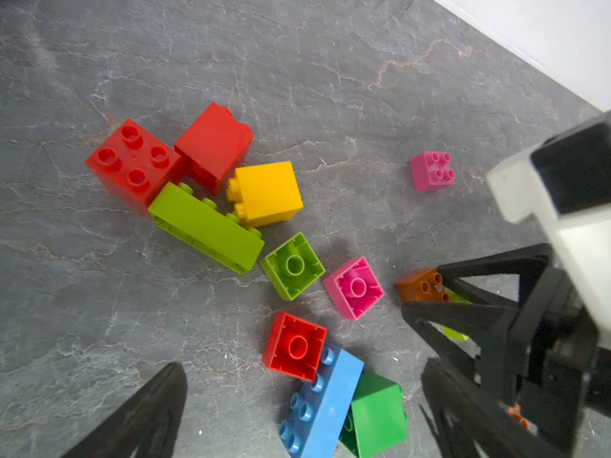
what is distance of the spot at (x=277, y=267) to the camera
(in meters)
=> 0.179m
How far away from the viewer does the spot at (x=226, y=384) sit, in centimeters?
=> 16.4cm
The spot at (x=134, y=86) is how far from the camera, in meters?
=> 0.178m
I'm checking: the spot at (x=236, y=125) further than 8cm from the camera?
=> yes
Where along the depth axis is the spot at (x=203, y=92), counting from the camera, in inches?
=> 7.7in
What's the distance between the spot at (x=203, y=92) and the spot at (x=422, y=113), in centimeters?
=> 22.8cm
